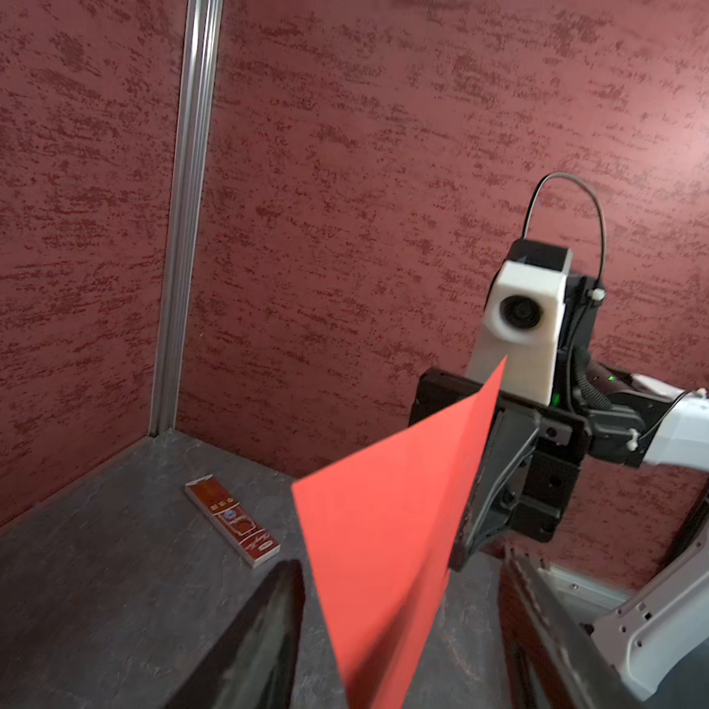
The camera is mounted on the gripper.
gripper move toward the paper at (368, 515): 1cm to the left; 3cm up; 1cm back
